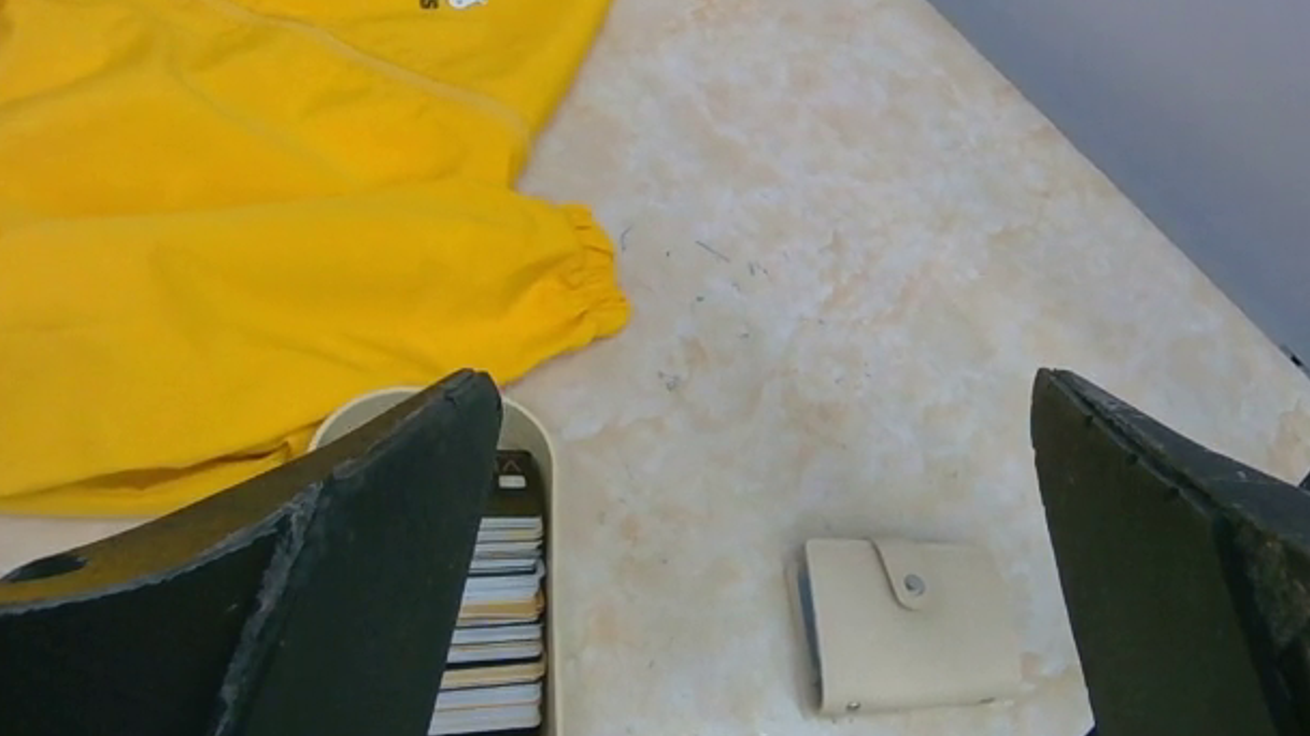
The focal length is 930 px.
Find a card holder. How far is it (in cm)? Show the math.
Pixel: (910, 623)
Endpoints: (899, 540), (912, 706)
Span in pixels = √((912 - 899)² + (706 - 540)²) = 167 px
Physical span ≈ 7.6 cm
Distance = focal length · physical span / span in pixels = 930 · 7.6 / 167 = 42.3 cm
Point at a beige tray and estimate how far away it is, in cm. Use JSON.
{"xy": [545, 573], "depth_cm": 39.0}
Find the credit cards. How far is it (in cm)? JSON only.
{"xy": [497, 661], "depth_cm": 36.0}
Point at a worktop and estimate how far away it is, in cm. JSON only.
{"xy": [867, 252], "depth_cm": 62.0}
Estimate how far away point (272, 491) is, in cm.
9.5
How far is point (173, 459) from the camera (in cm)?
35.4
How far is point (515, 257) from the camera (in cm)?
46.3
